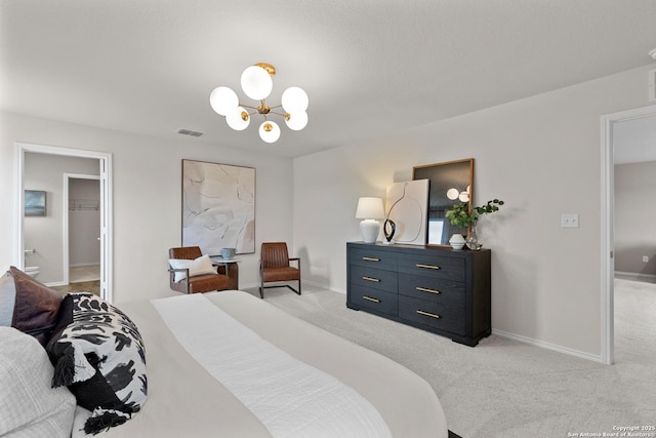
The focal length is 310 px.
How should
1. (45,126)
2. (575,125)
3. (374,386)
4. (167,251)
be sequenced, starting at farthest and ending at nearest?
(167,251) > (45,126) > (575,125) > (374,386)

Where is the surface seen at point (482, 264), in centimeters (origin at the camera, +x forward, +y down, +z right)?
(322, 46, 159)

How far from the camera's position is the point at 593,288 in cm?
276

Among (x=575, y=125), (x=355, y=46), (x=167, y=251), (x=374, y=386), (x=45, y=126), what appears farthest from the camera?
(x=167, y=251)

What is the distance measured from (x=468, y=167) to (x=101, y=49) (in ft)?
11.6

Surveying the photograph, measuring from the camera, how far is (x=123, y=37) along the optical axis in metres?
2.08

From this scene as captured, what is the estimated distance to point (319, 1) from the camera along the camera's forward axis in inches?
68.7

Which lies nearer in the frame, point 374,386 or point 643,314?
point 374,386

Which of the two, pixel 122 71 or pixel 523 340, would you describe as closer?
pixel 122 71

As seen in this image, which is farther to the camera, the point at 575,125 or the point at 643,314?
the point at 643,314

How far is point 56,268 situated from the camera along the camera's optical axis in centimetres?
592

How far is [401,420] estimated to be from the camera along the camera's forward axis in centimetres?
113

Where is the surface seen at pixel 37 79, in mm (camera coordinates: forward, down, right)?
(2691, -1199, -2499)

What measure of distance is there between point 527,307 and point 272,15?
133 inches

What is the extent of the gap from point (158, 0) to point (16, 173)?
3.24 meters

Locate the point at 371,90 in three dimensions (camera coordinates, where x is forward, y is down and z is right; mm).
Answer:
(2969, -1215, 413)

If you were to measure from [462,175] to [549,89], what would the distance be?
1.12 meters

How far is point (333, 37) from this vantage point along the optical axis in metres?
2.09

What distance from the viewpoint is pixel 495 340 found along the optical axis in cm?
321

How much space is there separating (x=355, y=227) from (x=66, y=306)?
12.8ft

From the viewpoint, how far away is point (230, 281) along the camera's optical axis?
4566 millimetres

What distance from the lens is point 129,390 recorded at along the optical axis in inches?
42.9

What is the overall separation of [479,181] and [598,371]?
78.1 inches
